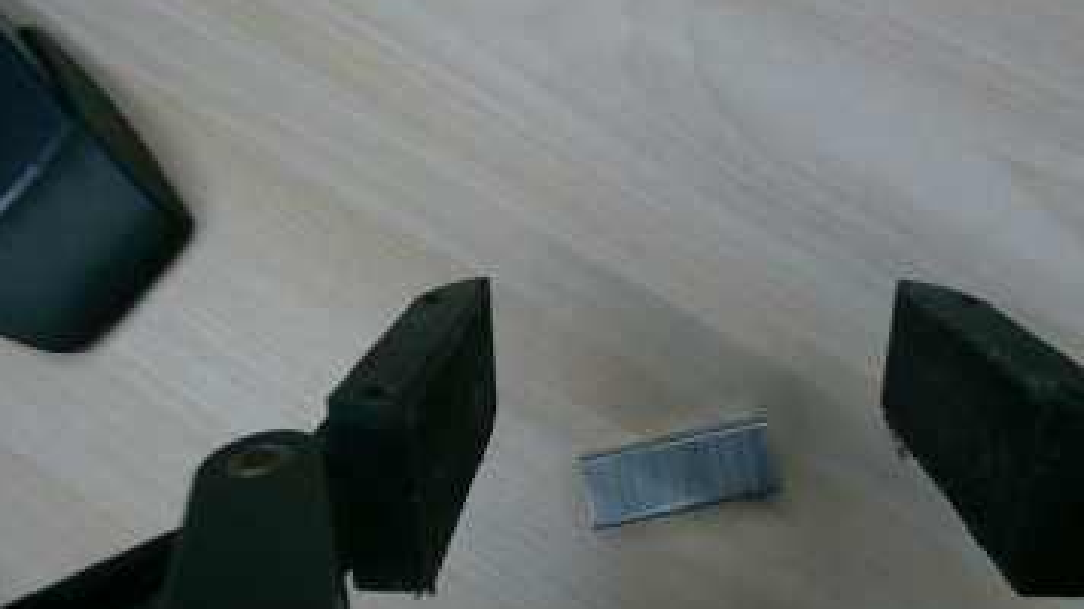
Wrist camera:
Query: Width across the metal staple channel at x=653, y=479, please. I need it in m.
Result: Around 0.011 m, I'd say.
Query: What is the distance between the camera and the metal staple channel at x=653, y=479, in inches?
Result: The metal staple channel at x=653, y=479 sits about 4.5 in away.
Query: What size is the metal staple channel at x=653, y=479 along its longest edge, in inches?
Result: It comes to about 1.3 in.
